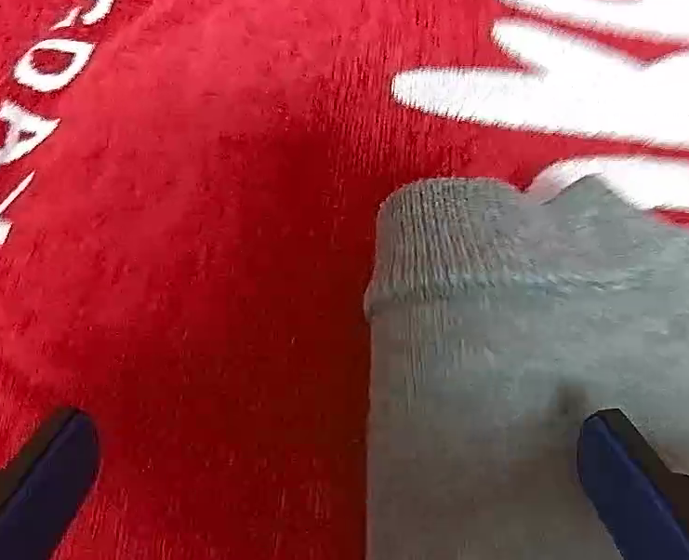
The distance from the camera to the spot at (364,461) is 0.144 metres.
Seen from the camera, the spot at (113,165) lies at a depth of 0.201 metres.
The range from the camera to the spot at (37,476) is 0.086 metres.
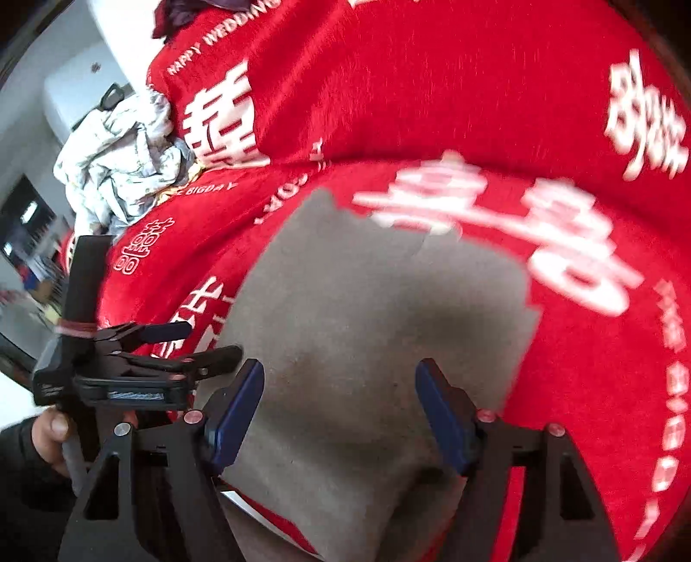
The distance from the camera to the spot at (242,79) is 0.415 metres.
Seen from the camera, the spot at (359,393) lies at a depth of 0.146 metres.
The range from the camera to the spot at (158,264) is 0.423 metres.
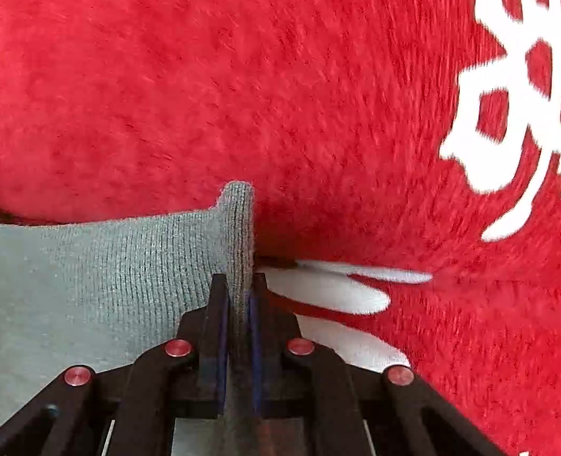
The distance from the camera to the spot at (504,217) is 0.178 metres.
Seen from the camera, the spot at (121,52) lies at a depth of 0.153 metres.
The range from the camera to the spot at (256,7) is 0.134 metres.
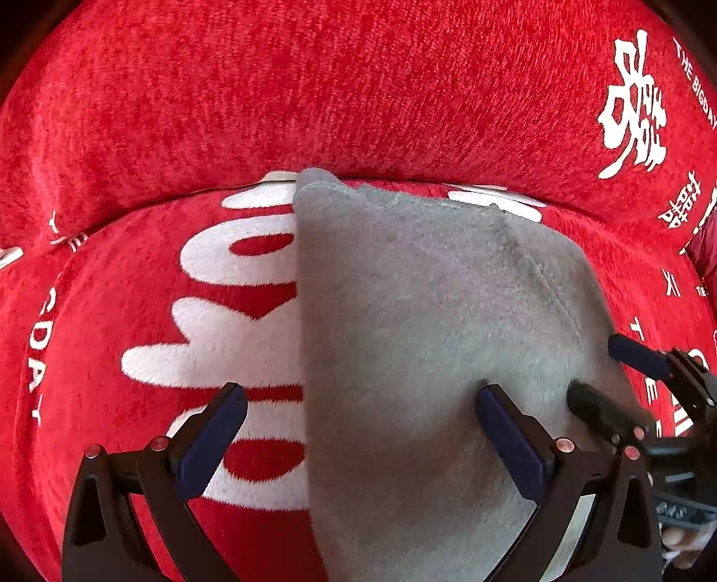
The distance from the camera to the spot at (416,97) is 0.136 metres.
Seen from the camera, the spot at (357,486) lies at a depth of 0.098 metres.
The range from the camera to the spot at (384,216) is 0.161 metres.
